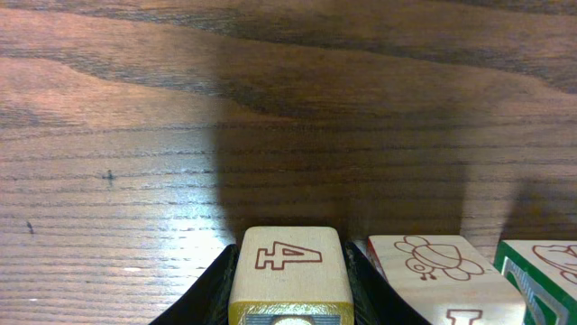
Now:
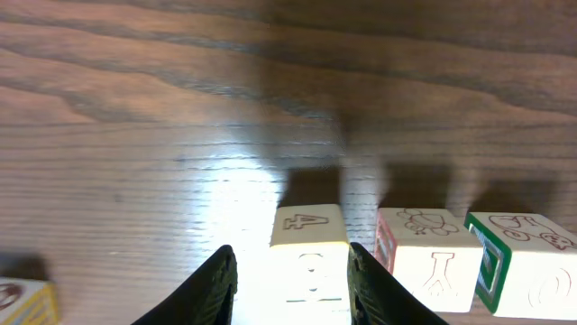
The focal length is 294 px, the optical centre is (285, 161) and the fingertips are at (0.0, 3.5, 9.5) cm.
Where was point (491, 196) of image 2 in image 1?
[531, 216]
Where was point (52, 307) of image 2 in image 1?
out of view
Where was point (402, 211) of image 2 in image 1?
[401, 241]
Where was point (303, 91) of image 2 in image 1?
[270, 79]
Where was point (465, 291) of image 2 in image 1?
out of view
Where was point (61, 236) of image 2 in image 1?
out of view
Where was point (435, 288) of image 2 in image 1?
out of view
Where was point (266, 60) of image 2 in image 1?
[216, 37]
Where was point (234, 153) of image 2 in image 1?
[181, 167]
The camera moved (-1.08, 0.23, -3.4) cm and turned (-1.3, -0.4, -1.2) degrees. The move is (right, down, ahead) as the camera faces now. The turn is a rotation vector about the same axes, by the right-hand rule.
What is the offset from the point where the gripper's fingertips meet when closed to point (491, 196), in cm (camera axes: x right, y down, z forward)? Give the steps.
In image 1: (531, 216)
Lens distortion: small
Corrected for the turn = (531, 216) rotated by (1.3, 0.4, 1.2) degrees = (532, 215)
Shift in x = 532 - 491 = 41 px
Pixels from centre = 532 - 285 = 247 px
Depth = (focal length * move right - pixels from centre * move ahead) / shift = (294 * (-1.08) - 247 * (-3.4)) / 41 = (-317.52 - (-839.8)) / 41 = 522.28 / 41 = 12.7 cm
Right of the camera = (x - centre x) * depth / focal length = (491 - 285) * 12.7 / 294 = 8.9 cm
Down from the camera = (y - centre y) * depth / focal length = (196 - 161) * 12.7 / 294 = 1.5 cm
From the fingertips = (right, down, depth) - fingertips = (8.9, 1.5, 12.7) - (0.0, 3.5, 9.5) = (8.9, -2.0, 3.2) cm
Is that point where the fingertips would close? no
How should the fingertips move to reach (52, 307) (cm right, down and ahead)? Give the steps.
In image 1: out of view, so can't triangulate
Depth by eye: about 15.6 cm
Right of the camera: about -12.6 cm
Down from the camera: about 7.8 cm
From the fingertips = (right, down, depth) - fingertips = (-12.6, 7.8, 15.6) - (0.0, 3.5, 9.5) = (-12.6, 4.3, 6.1) cm
Is that point where the fingertips would close? no
